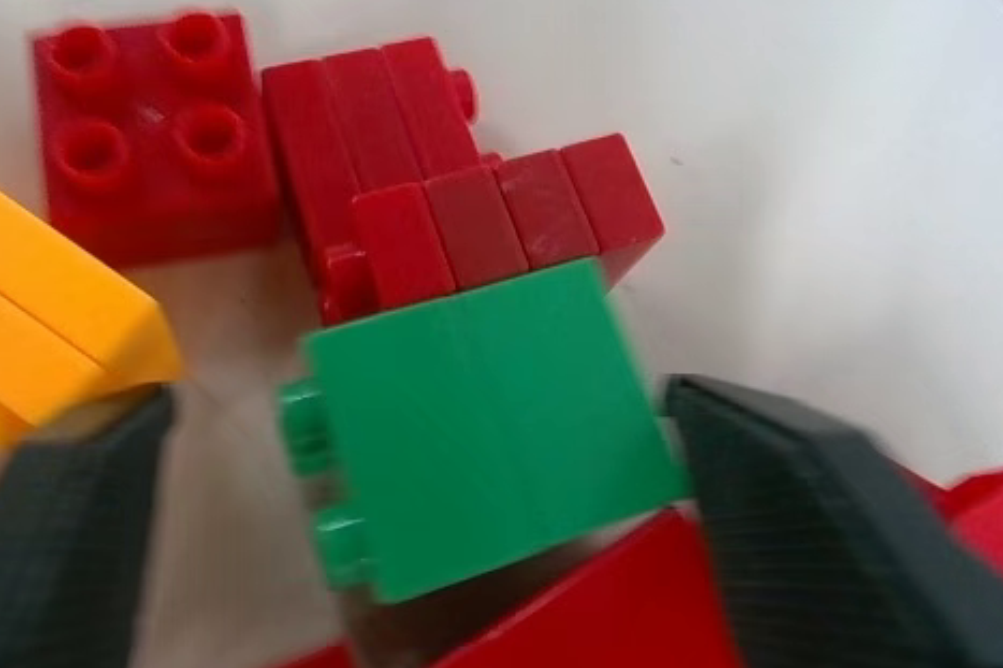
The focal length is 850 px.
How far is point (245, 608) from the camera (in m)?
0.11
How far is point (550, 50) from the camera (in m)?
0.15
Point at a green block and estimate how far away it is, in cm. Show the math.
Pixel: (482, 424)
Edges: (427, 302), (518, 561)
Size in the image = sqrt((518 - 427)^2 + (561 - 302)^2) = 275 px
Actual size: about 3.1 cm
Distance from the camera = focal length * actual size / size in the image = 850 * 3.1 / 275 = 9.6 cm
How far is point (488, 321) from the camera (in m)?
0.10
